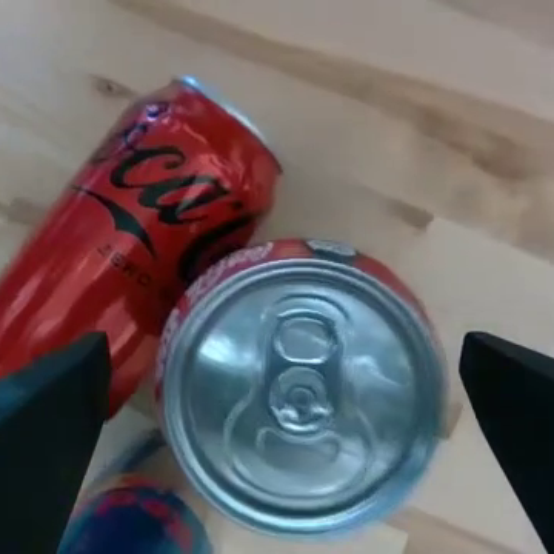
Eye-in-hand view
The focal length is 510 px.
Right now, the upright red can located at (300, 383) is 1.3cm from the gripper tips.
